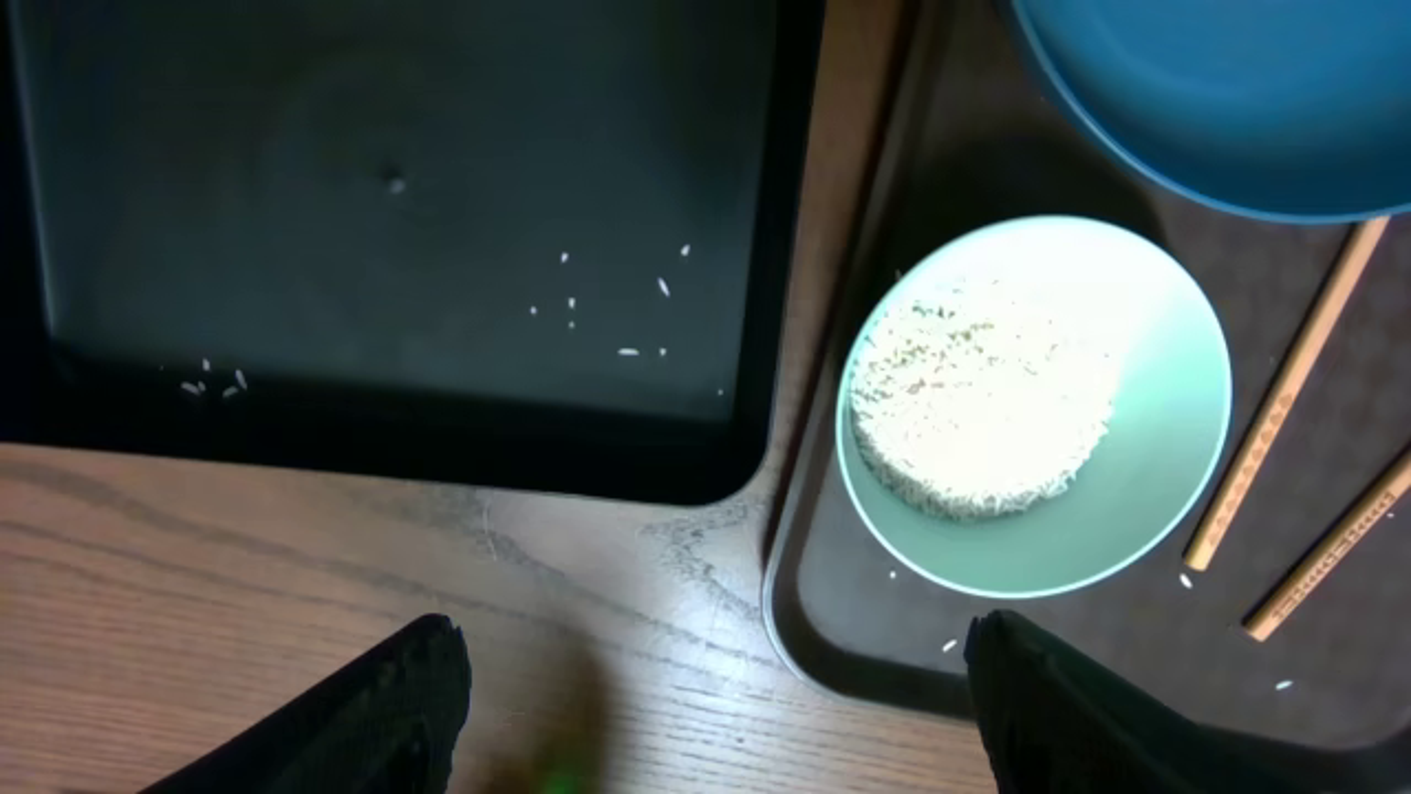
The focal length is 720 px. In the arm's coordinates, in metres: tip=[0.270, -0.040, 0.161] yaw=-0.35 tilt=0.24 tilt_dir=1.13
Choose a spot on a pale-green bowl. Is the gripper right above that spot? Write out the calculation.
Pale-green bowl: pixel (1026, 554)
Spot straight below the gripper: (698, 391)
Gap right in the picture ≈ 0.112 m
Gap up in the picture ≈ -0.051 m
Picture right, in the arm's axes = (cos(yaw), sin(yaw)) = (cos(-0.35), sin(-0.35)) = (0.939, -0.343)
Picture up, in the arm's axes = (-sin(yaw), cos(yaw)) = (0.343, 0.939)
Move = gap right · picture right + gap up · picture up = 0.112 · (0.939, -0.343) + (-0.051) · (0.343, 0.939) = (0.088, -0.086) m
New position = tip + move = (0.270, -0.040) + (0.088, -0.086) = (0.358, -0.126) m
Distance to move = √(0.088² + (-0.086)²) = 0.123 m
Lined up (within 0.02 m)? 0.123 ≥ 0.02, so no
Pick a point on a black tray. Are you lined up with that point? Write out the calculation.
Black tray: pixel (316, 173)
Spot straight below the gripper: (698, 391)
Gap right in the picture ≈ -0.131 m
Gap up in the picture ≈ 0.076 m
Picture right, in the arm's axes = (cos(yaw), sin(yaw)) = (cos(-0.35), sin(-0.35)) = (0.939, -0.343)
Picture up, in the arm's axes = (-sin(yaw), cos(yaw)) = (0.343, 0.939)
Move = gap right · picture right + gap up · picture up = -0.131 · (0.939, -0.343) + 0.076 · (0.343, 0.939) = (-0.097, 0.116) m
New position = tip + move = (0.270, -0.040) + (-0.097, 0.116) = (0.173, 0.076) m
Distance to move = √((-0.097)² + 0.116²) = 0.151 m
Lined up (within 0.02 m)? 0.151 ≥ 0.02, so no
